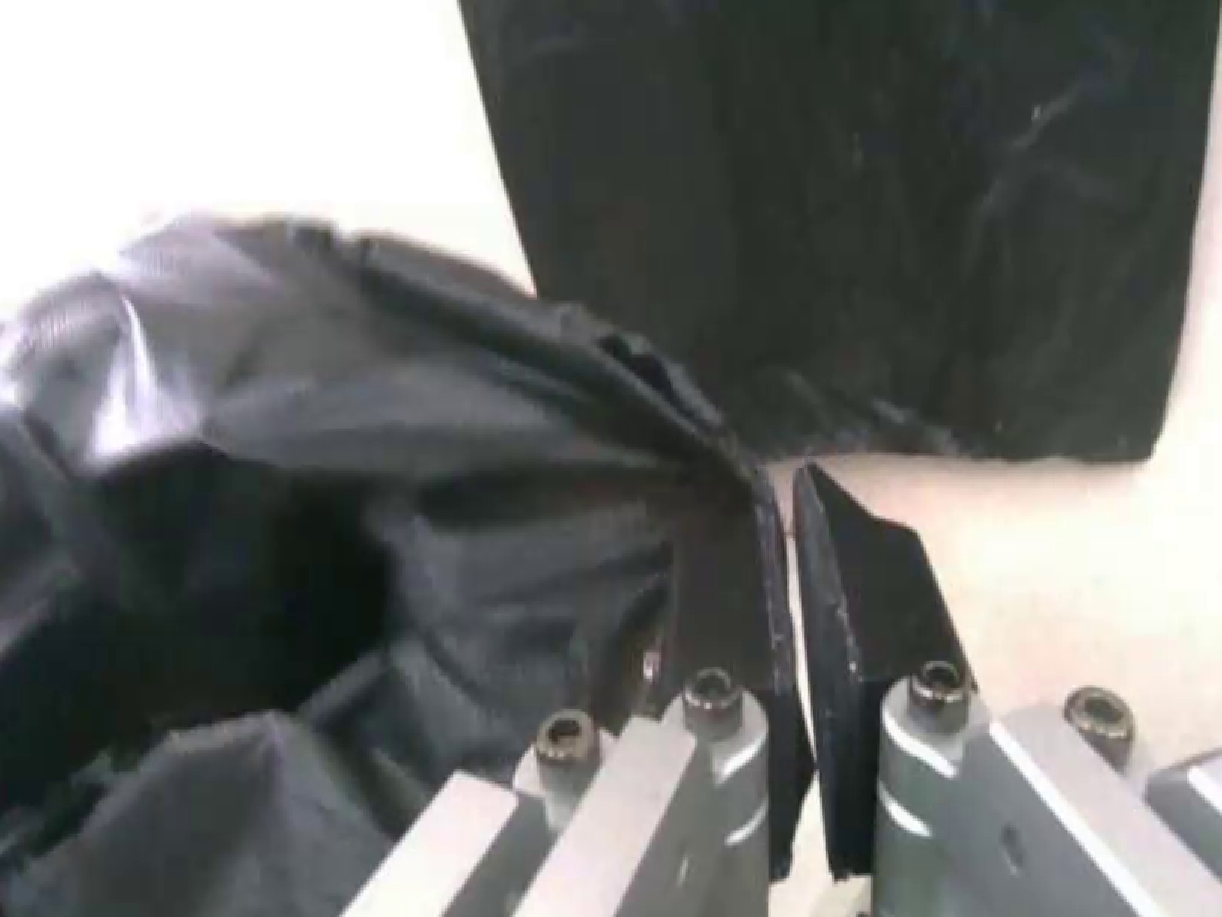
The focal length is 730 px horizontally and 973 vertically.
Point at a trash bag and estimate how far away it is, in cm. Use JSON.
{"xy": [891, 193], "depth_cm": 31.9}
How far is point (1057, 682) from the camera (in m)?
0.424
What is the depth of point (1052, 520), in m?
0.379
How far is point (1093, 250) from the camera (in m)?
0.307
